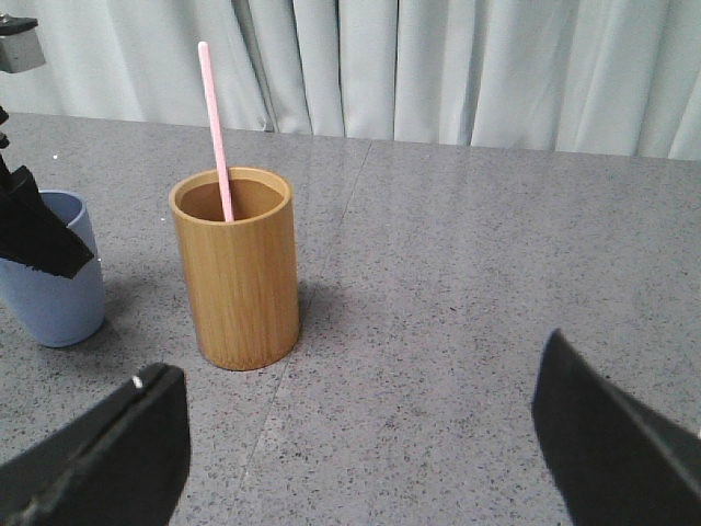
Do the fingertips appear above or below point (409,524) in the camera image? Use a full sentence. The fingertips appear above point (409,524) in the camera image.
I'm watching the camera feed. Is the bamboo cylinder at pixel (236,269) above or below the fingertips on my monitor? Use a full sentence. In the image, the bamboo cylinder at pixel (236,269) is above the fingertips.
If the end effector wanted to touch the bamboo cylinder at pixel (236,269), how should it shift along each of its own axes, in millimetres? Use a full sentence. Shift 77 mm to the left, 64 mm down and 226 mm forward.
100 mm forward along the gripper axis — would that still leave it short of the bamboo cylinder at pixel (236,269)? yes
